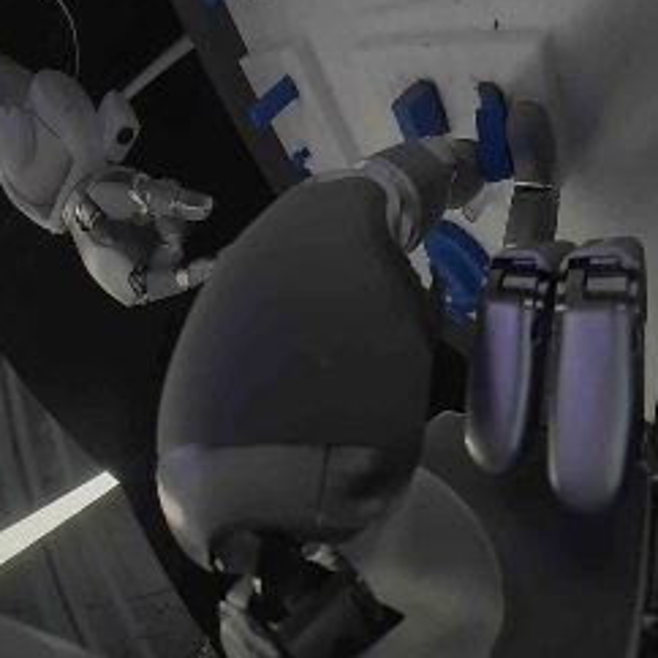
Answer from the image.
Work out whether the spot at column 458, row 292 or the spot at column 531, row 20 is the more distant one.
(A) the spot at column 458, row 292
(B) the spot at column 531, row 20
(A) the spot at column 458, row 292
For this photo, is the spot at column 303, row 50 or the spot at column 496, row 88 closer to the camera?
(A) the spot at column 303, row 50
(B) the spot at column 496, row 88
(B) the spot at column 496, row 88
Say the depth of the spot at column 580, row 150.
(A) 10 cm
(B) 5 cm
(A) 10 cm
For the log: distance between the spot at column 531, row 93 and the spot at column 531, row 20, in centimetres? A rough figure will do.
2 cm.
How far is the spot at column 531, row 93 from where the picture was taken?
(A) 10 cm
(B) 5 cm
(A) 10 cm
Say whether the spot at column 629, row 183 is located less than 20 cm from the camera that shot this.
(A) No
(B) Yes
(B) Yes
